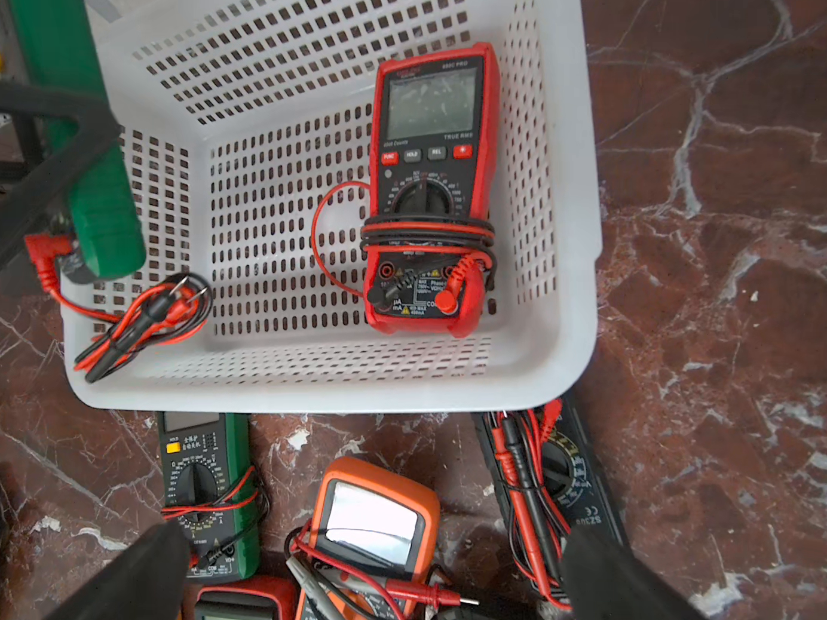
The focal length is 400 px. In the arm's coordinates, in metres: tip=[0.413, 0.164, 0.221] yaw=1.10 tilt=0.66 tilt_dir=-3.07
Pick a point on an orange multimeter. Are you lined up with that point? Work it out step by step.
Orange multimeter: at (374, 524)
Spot straight below the gripper: (478, 420)
Gap right in the picture ≈ -0.064 m
Gap up in the picture ≈ -0.064 m
Picture right, in the arm's axes = (cos(yaw), sin(yaw)) = (cos(1.10), sin(1.10)) = (0.454, 0.891)
Picture up, in the arm's axes = (-sin(yaw), cos(yaw)) = (-0.891, 0.454)
Move = gap right × picture right + gap up × picture up = -0.064 × (0.454, 0.891) + (-0.064) × (-0.891, 0.454) = (0.028, -0.086) m
Target = tip + move = (0.413, 0.164) + (0.028, -0.086) = (0.441, 0.078) m
Distance to move = √(0.028² + (-0.086)²) = 0.090 m
Lined up (within 0.02 m)? 0.090 ≥ 0.02, so no
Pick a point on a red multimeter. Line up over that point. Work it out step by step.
Red multimeter: at (426, 233)
Spot straight below the gripper: (478, 420)
Gap right in the picture ≈ -0.021 m
Gap up in the picture ≈ 0.106 m
Picture right, in the arm's axes = (cos(yaw), sin(yaw)) = (cos(1.10), sin(1.10)) = (0.454, 0.891)
Picture up, in the arm's axes = (-sin(yaw), cos(yaw)) = (-0.891, 0.454)
Move = gap right × picture right + gap up × picture up = -0.021 × (0.454, 0.891) + 0.106 × (-0.891, 0.454) = (-0.104, 0.029) m
Target = tip + move = (0.413, 0.164) + (-0.104, 0.029) = (0.309, 0.193) m
Distance to move = √((-0.104)² + 0.029²) = 0.108 m
Lined up before the move (within 0.02 m)? 0.108 ≥ 0.02, so no
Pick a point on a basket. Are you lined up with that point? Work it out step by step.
Basket: at (239, 68)
Spot straight below the gripper: (478, 420)
Gap right in the picture ≈ -0.178 m
Gap up in the picture ≈ 0.251 m
Picture right, in the arm's axes = (cos(yaw), sin(yaw)) = (cos(1.10), sin(1.10)) = (0.454, 0.891)
Picture up, in the arm's axes = (-sin(yaw), cos(yaw)) = (-0.891, 0.454)
Move = gap right × picture right + gap up × picture up = -0.178 × (0.454, 0.891) + 0.251 × (-0.891, 0.454) = (-0.304, -0.045) m
Target = tip + move = (0.413, 0.164) + (-0.304, -0.045) = (0.109, 0.119) m
Distance to move = √((-0.304)² + (-0.045)²) = 0.307 m
Lined up (within 0.02 m)? 0.307 ≥ 0.02, so no
